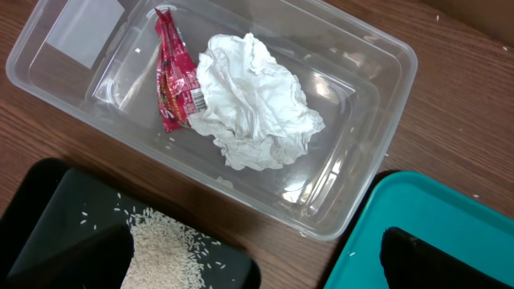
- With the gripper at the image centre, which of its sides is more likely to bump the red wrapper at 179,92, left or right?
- left
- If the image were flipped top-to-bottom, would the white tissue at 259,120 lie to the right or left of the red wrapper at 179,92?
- right
